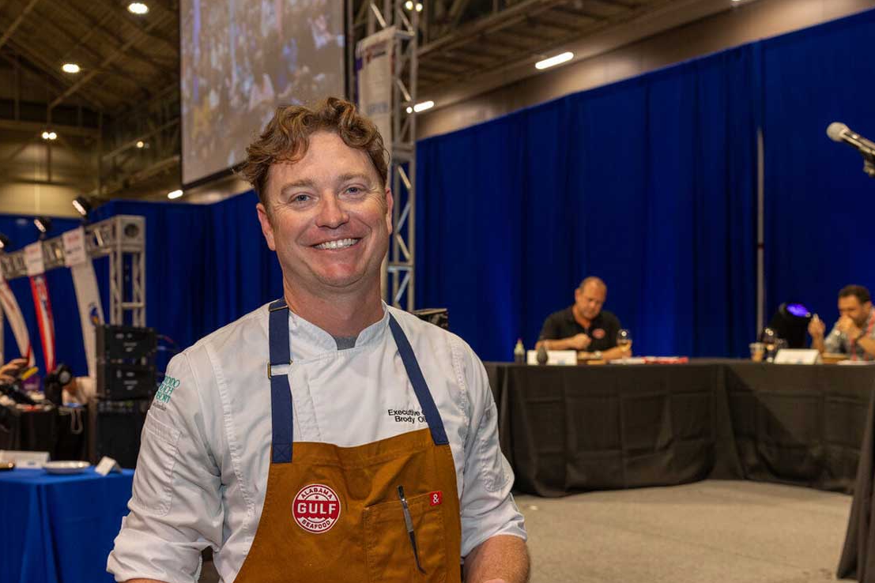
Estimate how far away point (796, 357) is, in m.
5.590
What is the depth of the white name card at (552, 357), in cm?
551.2
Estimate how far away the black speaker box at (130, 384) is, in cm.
553.9
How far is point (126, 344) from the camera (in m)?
5.566
